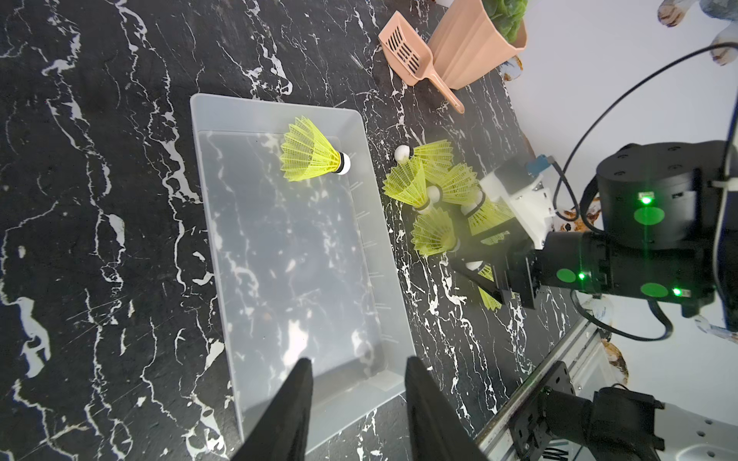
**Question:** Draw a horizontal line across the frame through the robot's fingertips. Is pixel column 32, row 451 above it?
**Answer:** No.

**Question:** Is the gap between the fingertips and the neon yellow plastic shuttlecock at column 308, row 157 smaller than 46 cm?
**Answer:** Yes.

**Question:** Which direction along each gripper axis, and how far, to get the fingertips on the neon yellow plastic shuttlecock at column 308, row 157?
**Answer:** Left: 5.5 cm; up: 2.5 cm; forward: 20.9 cm.

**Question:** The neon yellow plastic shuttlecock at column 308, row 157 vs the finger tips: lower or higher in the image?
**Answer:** Higher.

